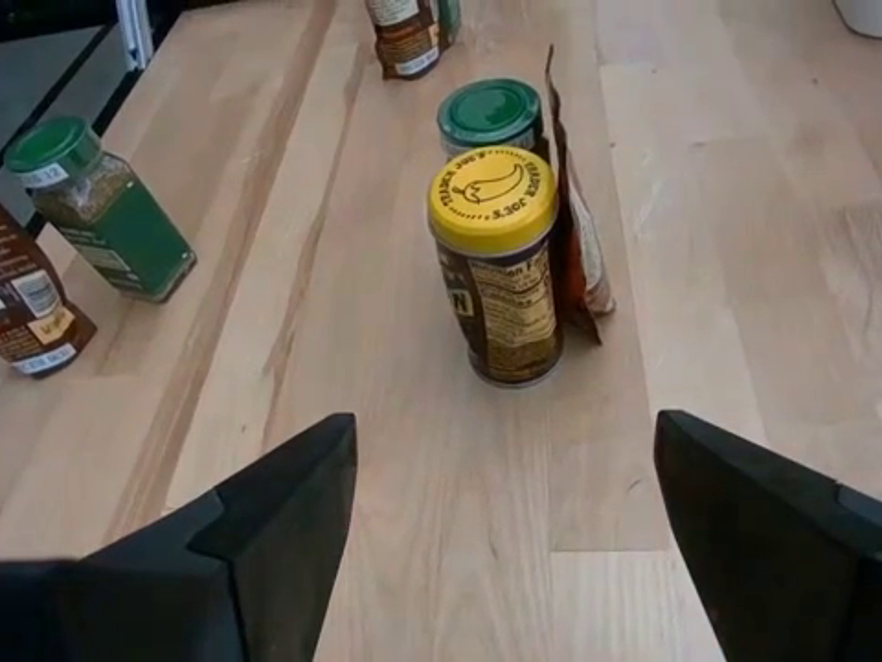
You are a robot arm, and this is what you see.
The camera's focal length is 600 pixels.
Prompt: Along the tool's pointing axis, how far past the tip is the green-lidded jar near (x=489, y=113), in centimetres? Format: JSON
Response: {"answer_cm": 16.8}

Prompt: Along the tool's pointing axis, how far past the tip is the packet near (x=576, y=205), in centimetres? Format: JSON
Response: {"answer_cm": 13.4}

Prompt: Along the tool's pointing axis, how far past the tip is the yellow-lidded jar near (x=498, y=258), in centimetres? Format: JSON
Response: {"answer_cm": 11.7}

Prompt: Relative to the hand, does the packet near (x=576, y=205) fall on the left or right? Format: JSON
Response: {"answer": "right"}

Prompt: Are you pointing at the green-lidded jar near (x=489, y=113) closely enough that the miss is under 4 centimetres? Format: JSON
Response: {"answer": false}

